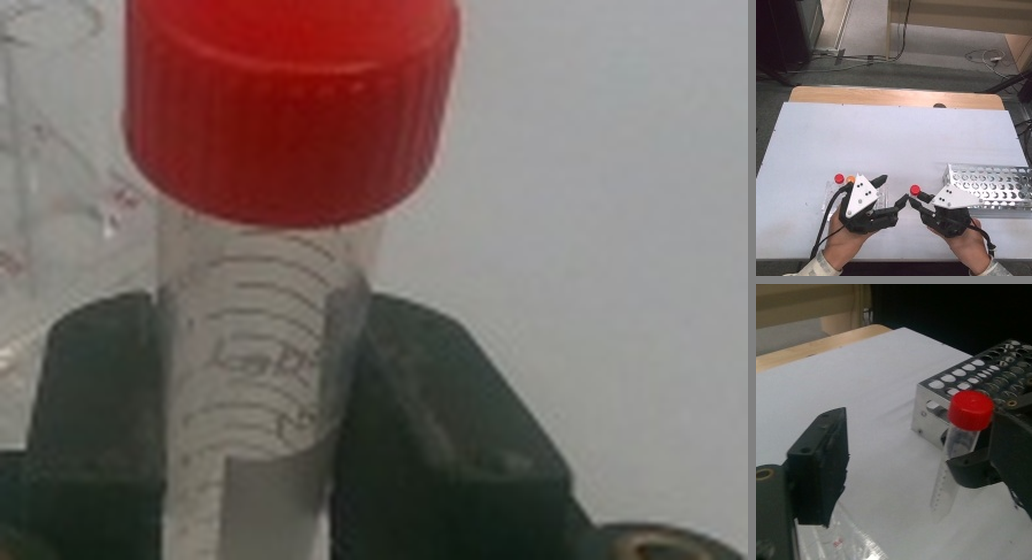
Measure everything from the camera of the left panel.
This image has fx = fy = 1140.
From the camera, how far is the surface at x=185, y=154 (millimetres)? 61 millimetres.
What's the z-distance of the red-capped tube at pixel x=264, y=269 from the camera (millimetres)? 67 millimetres.
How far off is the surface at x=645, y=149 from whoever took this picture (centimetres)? 34.1 centimetres.
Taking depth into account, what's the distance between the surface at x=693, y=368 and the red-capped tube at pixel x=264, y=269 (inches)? 9.1 inches.
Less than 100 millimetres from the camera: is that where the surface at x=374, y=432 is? Yes.
